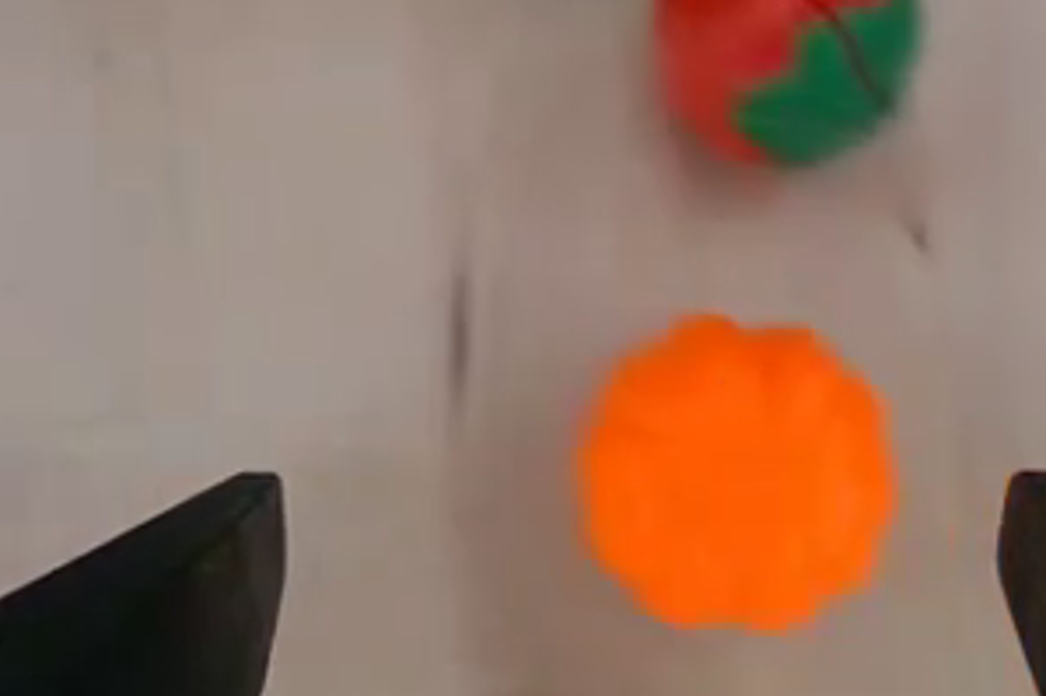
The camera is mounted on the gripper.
[INFO] gripper opening for the ribbed orange toy fruit (inches): 1.9
[INFO] depth to the ribbed orange toy fruit (inches): 6.7
